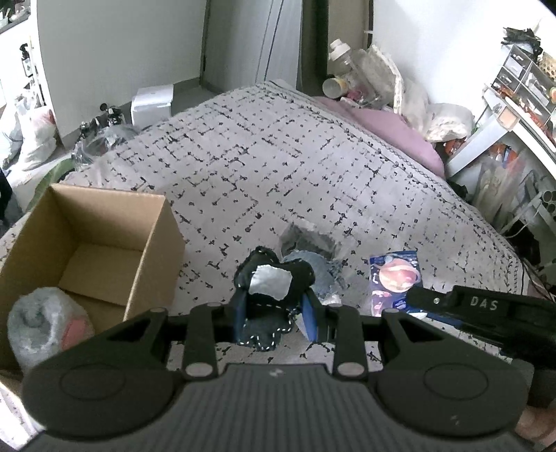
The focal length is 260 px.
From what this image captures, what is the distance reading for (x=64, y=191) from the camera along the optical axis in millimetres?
192

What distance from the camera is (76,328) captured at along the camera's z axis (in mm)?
161

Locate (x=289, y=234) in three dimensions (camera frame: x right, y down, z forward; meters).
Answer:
(0.016, 0.003, 0.305)

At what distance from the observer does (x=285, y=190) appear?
35.0 cm

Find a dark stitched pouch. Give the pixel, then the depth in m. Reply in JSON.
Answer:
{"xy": [273, 282], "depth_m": 0.136}

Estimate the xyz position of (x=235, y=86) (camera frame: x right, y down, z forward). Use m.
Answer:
(-0.214, -0.787, 1.233)

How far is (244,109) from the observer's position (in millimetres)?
439

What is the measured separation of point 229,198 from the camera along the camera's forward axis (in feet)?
1.072

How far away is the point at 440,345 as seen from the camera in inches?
2.43

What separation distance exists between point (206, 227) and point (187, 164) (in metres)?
0.114

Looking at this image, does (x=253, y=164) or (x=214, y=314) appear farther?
(x=253, y=164)

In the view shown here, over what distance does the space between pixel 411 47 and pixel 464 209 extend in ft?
2.130

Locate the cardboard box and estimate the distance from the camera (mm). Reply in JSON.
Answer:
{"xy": [104, 223], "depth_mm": 223}

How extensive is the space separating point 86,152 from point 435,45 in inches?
52.31

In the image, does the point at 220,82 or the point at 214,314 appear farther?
the point at 220,82

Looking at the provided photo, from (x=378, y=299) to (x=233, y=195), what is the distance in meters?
0.216

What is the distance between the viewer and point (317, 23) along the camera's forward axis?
0.492 metres

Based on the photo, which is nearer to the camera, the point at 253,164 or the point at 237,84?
the point at 253,164

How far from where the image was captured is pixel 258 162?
370mm
